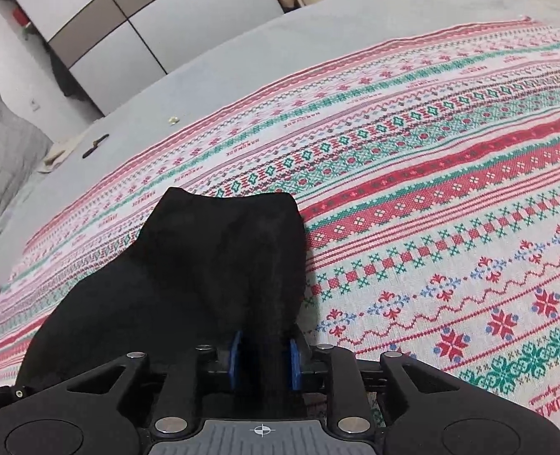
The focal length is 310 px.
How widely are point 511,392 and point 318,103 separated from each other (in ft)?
1.11

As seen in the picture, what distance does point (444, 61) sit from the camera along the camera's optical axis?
1.041 ft

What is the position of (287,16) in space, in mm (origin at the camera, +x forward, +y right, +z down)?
(1026, 36, -837)

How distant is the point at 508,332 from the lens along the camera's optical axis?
11.3 cm

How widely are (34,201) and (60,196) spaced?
0.41 meters

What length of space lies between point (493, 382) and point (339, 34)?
0.66m

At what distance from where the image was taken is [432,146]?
222mm

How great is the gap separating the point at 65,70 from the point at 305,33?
198.0cm

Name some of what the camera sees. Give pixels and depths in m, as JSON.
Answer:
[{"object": "blanket", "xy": [451, 221], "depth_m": 0.168}, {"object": "grey bed", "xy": [304, 32], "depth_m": 0.681}, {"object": "pants", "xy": [196, 283], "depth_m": 0.176}]

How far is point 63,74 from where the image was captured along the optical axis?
165.7 centimetres

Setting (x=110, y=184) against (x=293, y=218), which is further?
(x=110, y=184)

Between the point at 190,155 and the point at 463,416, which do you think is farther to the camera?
the point at 190,155

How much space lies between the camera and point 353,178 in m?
0.23

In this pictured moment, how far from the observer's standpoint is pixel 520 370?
0.325 feet

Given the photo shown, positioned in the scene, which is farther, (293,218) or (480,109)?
(480,109)

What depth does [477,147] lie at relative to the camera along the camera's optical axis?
0.658 feet

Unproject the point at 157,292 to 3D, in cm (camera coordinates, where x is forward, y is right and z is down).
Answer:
(18.4, -7.8, 4.1)

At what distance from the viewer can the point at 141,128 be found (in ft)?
2.23
